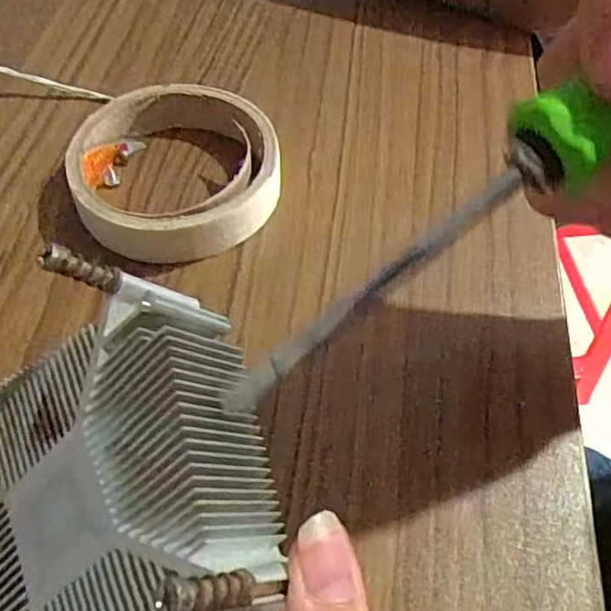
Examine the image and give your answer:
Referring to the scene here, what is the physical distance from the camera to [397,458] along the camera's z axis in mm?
213

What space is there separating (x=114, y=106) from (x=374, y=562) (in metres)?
0.217

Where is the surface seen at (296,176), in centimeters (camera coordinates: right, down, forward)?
(-0.4, -5.8, 29.3)

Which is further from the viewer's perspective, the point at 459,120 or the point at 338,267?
the point at 459,120

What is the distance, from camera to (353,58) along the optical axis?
344mm

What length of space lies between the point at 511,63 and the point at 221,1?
0.170 meters

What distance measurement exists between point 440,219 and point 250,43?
0.524ft

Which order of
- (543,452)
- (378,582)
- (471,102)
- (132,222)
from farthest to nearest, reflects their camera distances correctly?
1. (471,102)
2. (132,222)
3. (543,452)
4. (378,582)

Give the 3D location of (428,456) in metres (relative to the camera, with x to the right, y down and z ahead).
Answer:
(0.041, 0.050, 0.214)

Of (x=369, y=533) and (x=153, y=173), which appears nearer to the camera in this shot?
(x=369, y=533)

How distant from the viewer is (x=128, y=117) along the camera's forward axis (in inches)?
11.56

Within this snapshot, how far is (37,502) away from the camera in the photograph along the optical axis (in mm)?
147

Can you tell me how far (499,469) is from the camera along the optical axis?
211mm

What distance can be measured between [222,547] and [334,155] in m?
0.208

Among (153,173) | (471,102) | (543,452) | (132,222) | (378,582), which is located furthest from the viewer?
(471,102)

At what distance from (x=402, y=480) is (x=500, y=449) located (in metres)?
0.035

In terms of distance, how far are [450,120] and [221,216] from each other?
135 millimetres

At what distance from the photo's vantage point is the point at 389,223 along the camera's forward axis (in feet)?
0.911

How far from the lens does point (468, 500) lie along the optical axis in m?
0.205

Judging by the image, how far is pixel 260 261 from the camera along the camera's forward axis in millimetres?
264

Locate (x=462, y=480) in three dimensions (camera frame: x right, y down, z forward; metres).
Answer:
(0.051, 0.056, 0.209)

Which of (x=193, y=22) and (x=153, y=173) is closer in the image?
(x=153, y=173)

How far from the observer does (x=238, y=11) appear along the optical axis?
0.373m
